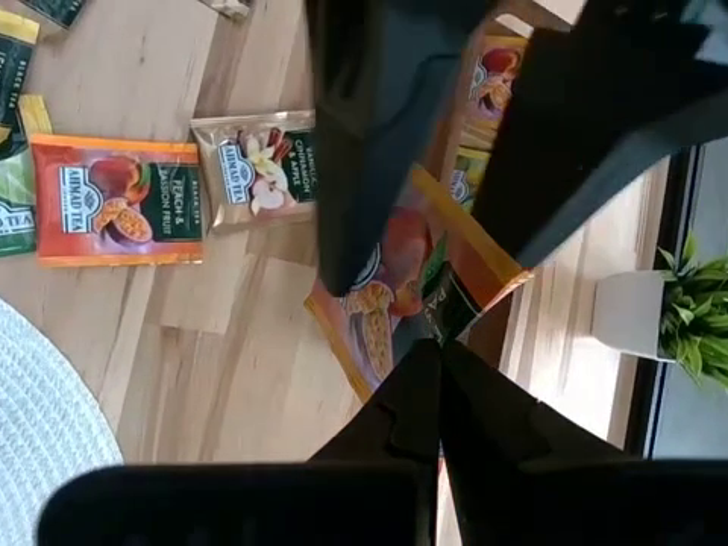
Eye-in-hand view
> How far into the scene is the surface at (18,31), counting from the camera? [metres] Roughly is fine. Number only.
0.24
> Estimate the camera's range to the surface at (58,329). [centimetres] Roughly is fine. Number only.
25
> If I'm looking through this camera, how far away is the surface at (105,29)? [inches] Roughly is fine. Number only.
10
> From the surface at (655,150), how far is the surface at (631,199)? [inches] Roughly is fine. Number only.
15
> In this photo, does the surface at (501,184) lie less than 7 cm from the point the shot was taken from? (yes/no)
no
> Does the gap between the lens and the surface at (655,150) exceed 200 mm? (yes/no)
no
